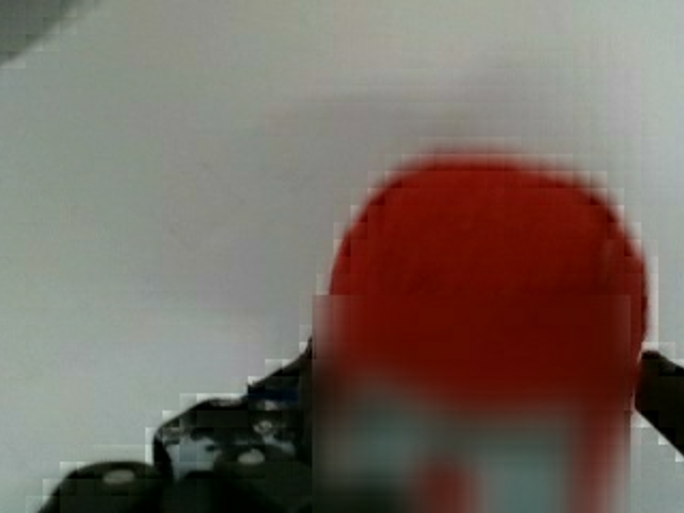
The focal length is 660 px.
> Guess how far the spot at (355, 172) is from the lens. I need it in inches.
8 inches.
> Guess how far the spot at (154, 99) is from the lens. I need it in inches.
8 inches.
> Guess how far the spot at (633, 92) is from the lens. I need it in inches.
8 inches.
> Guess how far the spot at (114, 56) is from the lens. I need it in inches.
7 inches.
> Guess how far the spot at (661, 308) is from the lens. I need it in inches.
8 inches.
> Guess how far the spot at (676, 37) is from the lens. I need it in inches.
8 inches.
